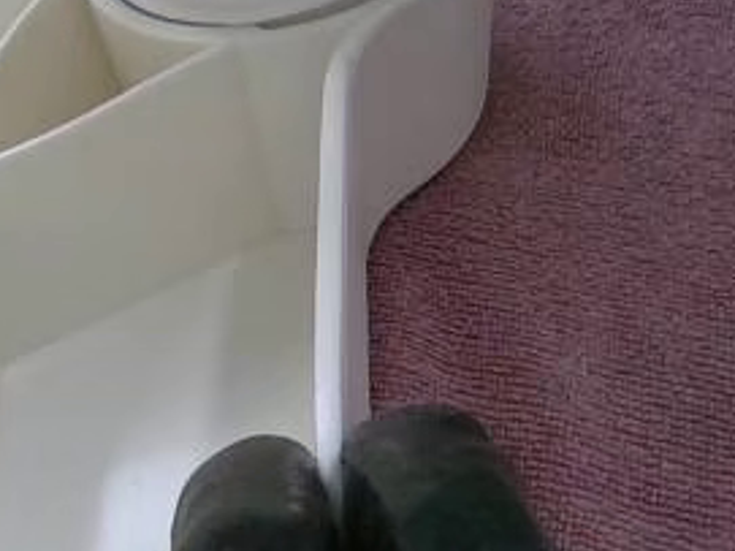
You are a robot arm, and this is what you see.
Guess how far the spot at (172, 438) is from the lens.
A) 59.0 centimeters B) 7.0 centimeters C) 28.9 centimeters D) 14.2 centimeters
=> D
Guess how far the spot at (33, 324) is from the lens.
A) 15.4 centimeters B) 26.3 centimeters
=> A
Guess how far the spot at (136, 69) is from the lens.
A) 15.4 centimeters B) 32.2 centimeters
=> A
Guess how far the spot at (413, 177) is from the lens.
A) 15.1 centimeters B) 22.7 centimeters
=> A
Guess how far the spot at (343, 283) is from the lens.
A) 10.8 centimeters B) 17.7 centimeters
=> A
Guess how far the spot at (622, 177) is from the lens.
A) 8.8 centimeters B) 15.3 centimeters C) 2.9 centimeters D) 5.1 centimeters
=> B
